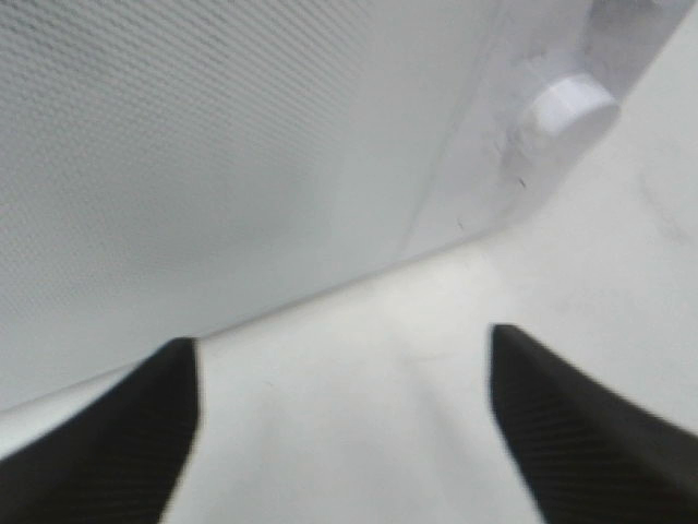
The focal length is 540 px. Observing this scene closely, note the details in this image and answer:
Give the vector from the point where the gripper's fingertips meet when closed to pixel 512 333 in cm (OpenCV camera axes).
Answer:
(3.4, -1.2, -0.9)

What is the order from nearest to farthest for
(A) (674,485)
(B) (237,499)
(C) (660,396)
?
(A) (674,485) < (B) (237,499) < (C) (660,396)

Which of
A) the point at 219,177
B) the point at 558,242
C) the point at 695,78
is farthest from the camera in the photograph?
the point at 695,78

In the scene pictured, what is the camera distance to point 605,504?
7.5 centimetres

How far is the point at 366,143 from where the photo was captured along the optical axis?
6.77 inches

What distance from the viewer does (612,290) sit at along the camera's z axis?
0.304 meters

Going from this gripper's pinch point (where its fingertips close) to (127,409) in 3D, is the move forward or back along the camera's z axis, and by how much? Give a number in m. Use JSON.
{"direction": "back", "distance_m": 0.033}

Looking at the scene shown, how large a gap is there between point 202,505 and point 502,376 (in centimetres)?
15.9

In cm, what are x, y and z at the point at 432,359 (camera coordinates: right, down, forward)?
(4.2, 6.0, 26.8)

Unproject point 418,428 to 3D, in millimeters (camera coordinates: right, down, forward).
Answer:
(33, 87, 247)

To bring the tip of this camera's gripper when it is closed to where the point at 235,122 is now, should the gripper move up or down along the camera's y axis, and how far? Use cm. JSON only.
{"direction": "up", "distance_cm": 6.1}

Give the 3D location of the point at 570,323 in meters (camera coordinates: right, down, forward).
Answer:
(0.119, 0.046, 0.289)

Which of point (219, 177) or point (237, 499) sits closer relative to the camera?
point (219, 177)

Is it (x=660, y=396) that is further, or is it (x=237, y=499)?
(x=660, y=396)

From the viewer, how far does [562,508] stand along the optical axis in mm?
90

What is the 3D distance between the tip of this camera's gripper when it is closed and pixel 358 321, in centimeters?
15.4

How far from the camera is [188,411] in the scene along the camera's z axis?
112mm

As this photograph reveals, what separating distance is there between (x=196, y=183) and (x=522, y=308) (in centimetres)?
20.3

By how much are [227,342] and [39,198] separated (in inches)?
5.79

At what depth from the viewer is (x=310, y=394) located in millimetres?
248

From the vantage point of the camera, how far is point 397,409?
0.250 meters

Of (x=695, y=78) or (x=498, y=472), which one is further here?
(x=695, y=78)

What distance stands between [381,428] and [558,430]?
164 mm

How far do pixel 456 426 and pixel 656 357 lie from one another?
0.117 metres

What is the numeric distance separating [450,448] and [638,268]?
16.1cm

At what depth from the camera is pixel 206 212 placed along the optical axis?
0.163m

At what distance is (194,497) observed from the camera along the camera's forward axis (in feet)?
0.721
